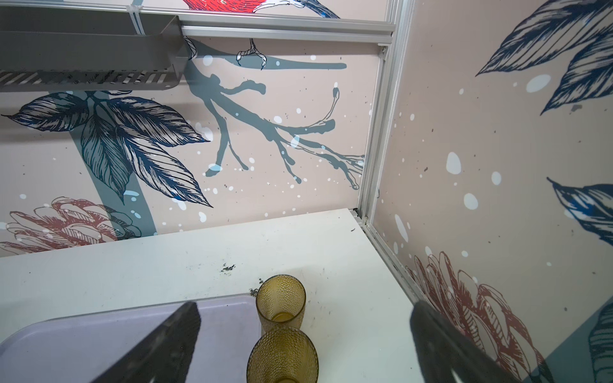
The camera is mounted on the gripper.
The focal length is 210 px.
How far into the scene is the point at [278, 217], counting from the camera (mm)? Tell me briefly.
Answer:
The distance between the lens and the point at [278, 217] is 620 mm.
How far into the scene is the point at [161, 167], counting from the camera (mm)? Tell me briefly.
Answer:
The distance between the lens and the point at [161, 167] is 489 mm.
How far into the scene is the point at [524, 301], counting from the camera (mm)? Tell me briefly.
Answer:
The distance between the lens and the point at [524, 301] is 274 mm.
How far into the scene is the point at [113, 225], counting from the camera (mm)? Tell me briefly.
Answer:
The distance between the lens and the point at [113, 225] is 515 mm.
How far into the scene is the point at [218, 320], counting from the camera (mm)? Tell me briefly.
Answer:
The distance between the lens and the point at [218, 320] is 362 mm.
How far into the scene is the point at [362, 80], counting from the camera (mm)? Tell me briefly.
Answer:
The distance between the lens and the point at [362, 80] is 497 mm.
